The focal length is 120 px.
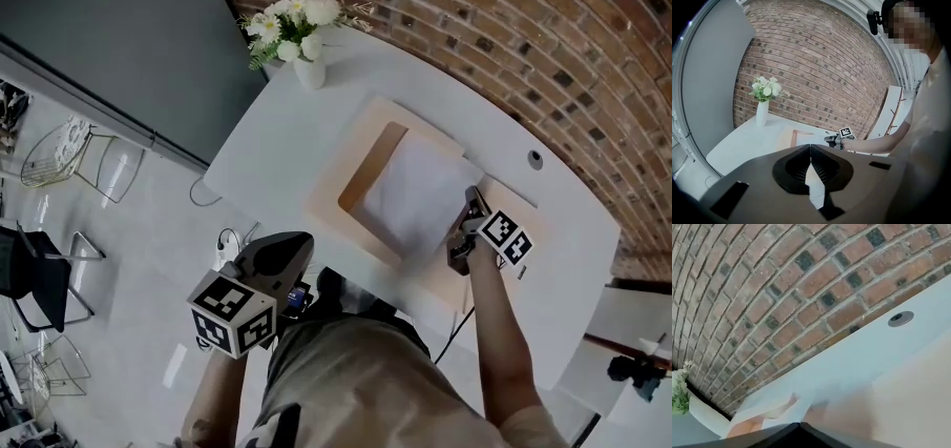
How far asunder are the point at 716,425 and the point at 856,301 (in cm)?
61.2

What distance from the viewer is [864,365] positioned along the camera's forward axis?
0.212 metres

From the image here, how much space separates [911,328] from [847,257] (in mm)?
225

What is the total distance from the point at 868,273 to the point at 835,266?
0.085 metres

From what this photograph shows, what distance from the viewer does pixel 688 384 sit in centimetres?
65.7

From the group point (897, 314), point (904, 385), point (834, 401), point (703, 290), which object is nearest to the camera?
point (904, 385)

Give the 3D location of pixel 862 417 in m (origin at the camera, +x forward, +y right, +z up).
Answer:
(0.130, 0.069, -0.100)

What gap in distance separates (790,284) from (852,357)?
0.836 ft

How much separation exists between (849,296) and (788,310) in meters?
0.176

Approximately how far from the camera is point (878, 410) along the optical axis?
0.395 feet

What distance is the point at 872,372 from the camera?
18.5cm

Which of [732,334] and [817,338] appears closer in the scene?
[817,338]

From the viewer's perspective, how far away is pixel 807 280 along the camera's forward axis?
13.15 inches

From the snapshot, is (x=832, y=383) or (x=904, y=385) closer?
(x=904, y=385)

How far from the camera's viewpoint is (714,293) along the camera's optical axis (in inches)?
14.55

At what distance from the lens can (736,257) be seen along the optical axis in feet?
1.056

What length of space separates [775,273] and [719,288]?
0.702 ft

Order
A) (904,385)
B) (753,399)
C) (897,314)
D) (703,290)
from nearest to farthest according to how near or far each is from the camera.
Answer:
(904,385), (897,314), (703,290), (753,399)

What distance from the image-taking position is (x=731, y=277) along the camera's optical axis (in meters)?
0.346

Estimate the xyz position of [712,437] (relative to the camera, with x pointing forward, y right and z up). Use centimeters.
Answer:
(46.9, -64.8, -62.5)

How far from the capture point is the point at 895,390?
0.426ft

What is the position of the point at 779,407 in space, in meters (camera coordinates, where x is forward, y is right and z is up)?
(0.173, -0.052, -0.116)

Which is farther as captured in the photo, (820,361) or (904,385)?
(820,361)
